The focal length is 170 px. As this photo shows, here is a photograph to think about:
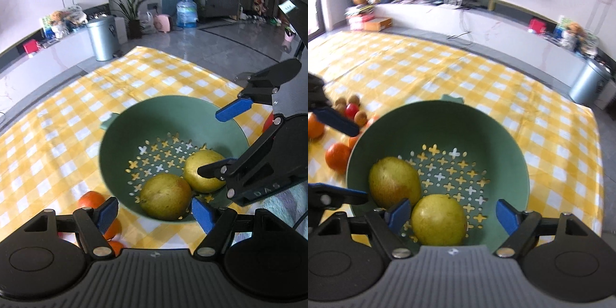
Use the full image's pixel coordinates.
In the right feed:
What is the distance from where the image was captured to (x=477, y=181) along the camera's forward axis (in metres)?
0.26

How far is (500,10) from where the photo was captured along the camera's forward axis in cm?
132.1

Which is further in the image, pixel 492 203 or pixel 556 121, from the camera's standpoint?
pixel 556 121

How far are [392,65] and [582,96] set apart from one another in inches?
55.85

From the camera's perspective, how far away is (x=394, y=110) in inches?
8.13

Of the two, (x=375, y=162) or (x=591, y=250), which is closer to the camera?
(x=591, y=250)

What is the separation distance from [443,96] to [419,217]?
15.6 cm

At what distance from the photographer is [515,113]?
1.186 feet

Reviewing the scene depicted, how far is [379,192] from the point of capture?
0.574 ft

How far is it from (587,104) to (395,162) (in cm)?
157.0

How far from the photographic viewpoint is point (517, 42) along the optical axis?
1309 millimetres

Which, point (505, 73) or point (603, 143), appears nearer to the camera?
point (505, 73)

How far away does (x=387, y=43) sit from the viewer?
47.9 centimetres

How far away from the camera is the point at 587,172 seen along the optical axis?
30.9 cm

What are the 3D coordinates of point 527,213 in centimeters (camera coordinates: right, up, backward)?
(4.0, -3.6, -9.9)

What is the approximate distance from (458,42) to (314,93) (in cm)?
164.9

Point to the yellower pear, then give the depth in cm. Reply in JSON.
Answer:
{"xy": [439, 219], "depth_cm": 16.7}

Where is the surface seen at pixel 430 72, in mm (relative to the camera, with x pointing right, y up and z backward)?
(-75, 202, -399)
